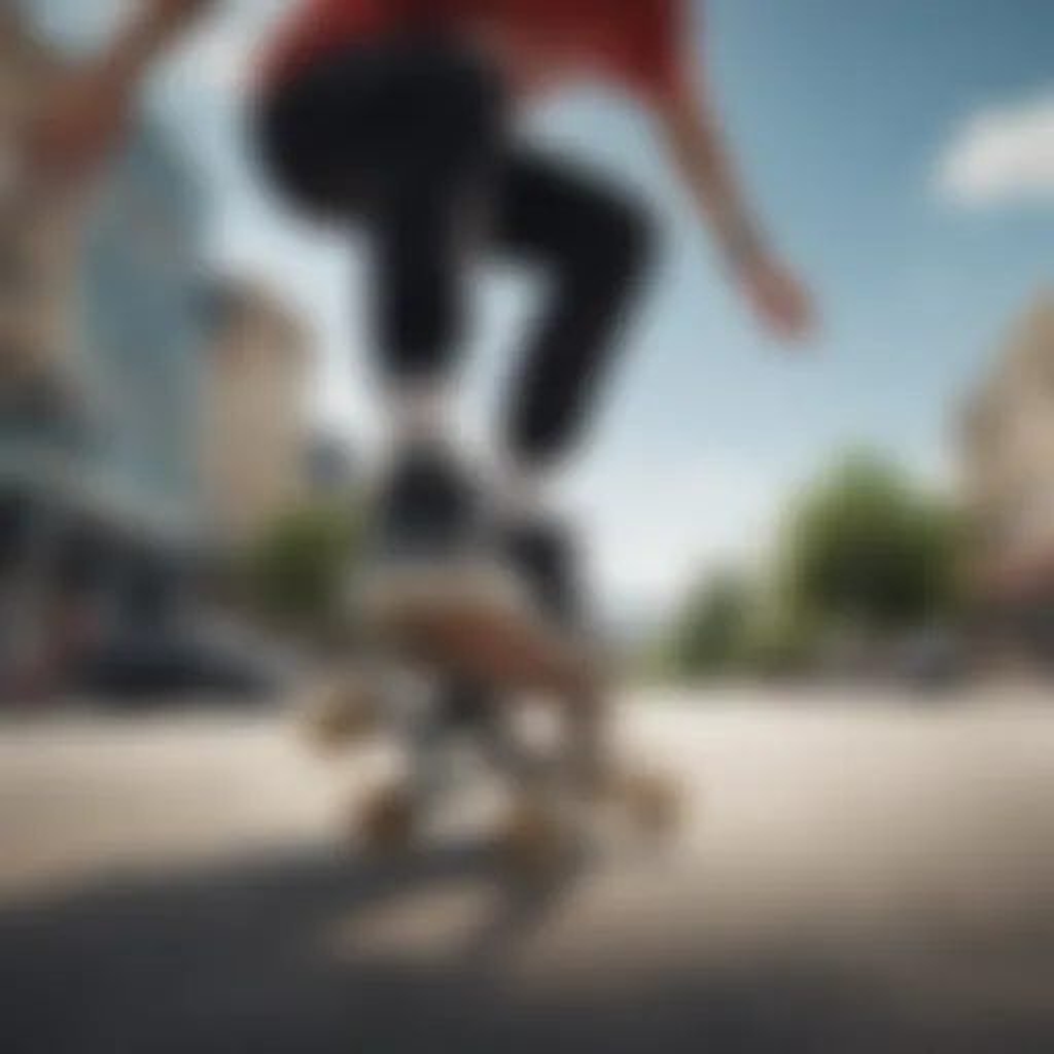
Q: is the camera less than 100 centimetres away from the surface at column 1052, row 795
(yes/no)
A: No
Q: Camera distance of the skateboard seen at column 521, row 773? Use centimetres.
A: That's 284.8 centimetres.
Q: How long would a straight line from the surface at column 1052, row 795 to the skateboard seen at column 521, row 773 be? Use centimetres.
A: roughly 69.3 centimetres
